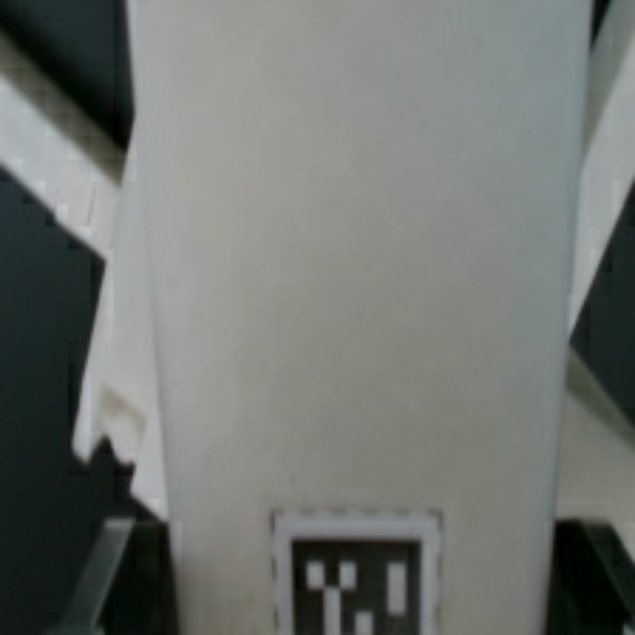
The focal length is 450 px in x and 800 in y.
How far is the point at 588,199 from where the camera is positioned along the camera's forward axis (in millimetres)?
187

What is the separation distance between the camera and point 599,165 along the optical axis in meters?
0.186

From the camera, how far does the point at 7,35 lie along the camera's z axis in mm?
216

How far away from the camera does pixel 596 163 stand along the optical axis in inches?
7.31

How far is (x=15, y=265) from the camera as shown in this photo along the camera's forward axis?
0.750 ft

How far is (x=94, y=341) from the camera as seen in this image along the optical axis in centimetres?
10.3

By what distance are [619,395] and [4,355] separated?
0.322m

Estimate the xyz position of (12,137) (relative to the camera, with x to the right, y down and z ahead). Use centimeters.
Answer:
(-14.9, -4.7, 21.5)

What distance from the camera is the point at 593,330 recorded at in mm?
226

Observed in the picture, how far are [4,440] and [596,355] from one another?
1.037 feet

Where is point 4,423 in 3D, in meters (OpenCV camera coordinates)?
(-0.174, 0.034, 0.245)

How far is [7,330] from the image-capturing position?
23.7cm

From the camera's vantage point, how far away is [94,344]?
0.103m

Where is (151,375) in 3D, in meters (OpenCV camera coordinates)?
(-0.039, 0.008, 0.103)
